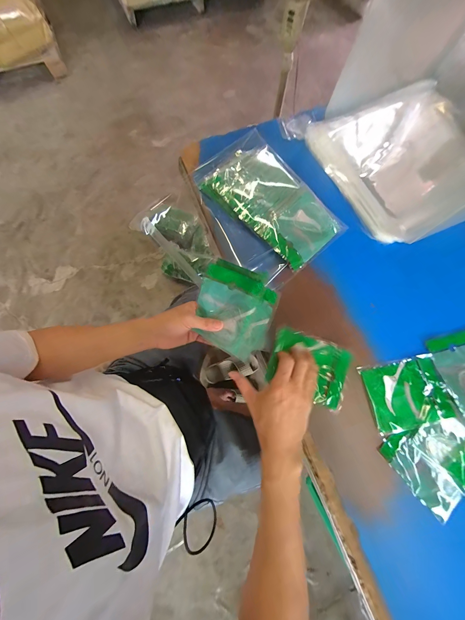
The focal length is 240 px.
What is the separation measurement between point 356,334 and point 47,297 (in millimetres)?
1444

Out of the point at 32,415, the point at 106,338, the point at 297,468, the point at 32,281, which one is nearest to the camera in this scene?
the point at 32,415

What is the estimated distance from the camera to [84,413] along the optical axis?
31.1 centimetres

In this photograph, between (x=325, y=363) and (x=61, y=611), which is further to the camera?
(x=325, y=363)

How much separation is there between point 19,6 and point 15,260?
1.493 meters

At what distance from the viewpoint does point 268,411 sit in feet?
1.135

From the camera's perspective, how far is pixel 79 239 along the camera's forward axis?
1.344m

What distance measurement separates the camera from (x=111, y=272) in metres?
1.273

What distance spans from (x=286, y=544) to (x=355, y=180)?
628mm

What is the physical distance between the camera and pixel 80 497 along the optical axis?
24.2 centimetres

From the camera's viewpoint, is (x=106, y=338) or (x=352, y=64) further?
(x=352, y=64)

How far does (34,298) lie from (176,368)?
1156 mm

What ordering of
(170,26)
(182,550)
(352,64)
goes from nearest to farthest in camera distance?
(352,64) → (182,550) → (170,26)

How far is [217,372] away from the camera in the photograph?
3.568 feet

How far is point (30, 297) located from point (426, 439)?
1.663 metres

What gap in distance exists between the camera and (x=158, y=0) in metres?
1.374

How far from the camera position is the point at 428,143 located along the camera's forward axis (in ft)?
2.048

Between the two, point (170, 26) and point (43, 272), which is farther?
point (170, 26)

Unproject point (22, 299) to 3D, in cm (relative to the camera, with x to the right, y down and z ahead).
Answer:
(-112.0, -5.4, 127.3)

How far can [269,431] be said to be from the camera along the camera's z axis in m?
0.336

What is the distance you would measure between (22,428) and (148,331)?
0.650 ft

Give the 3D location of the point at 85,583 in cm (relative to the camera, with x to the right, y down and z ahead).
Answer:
(-12.4, 23.0, 20.1)

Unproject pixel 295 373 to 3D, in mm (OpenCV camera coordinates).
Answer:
(94, 95, 357)
